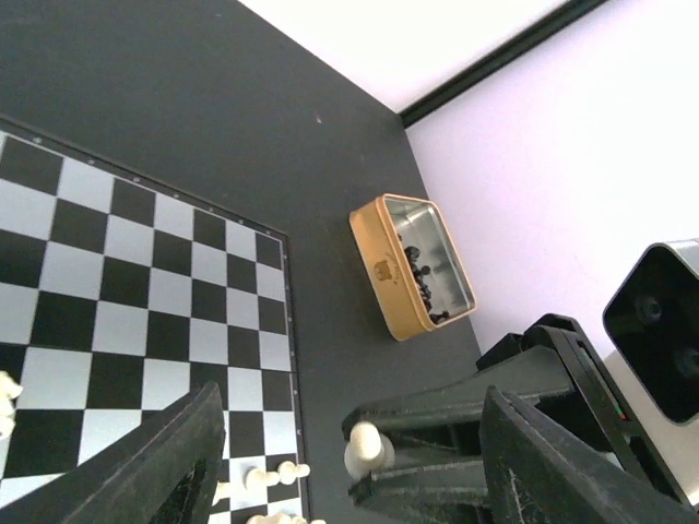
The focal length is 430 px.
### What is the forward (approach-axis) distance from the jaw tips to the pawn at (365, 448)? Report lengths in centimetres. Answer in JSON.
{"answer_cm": 1.5}

